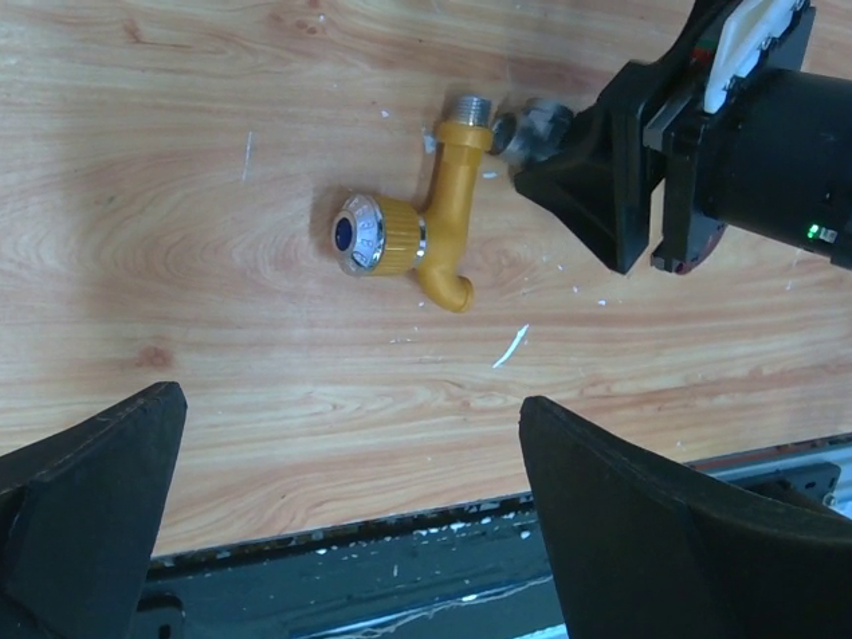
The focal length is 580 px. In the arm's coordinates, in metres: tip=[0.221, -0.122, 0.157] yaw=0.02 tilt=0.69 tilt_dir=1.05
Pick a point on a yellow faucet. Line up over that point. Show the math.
Yellow faucet: at (391, 238)
Spot straight below the gripper: (235, 281)
Offset right in the image ≈ 0.063 m
Offset up in the image ≈ 0.024 m
Image right, in the arm's axes = (cos(yaw), sin(yaw)) = (cos(0.02), sin(0.02)) = (1.000, 0.020)
Image up, in the arm's axes = (-sin(yaw), cos(yaw)) = (-0.020, 1.000)
Move = offset right · image right + offset up · image up = 0.063 · (1.000, 0.020) + 0.024 · (-0.020, 1.000) = (0.063, 0.025) m
Goal = tip + move = (0.221, -0.122) + (0.063, 0.025) = (0.284, -0.097) m
Distance to move = √(0.063² + 0.025²) = 0.068 m
Lined up already (within 0.02 m)? 0.068 ≥ 0.02, so no
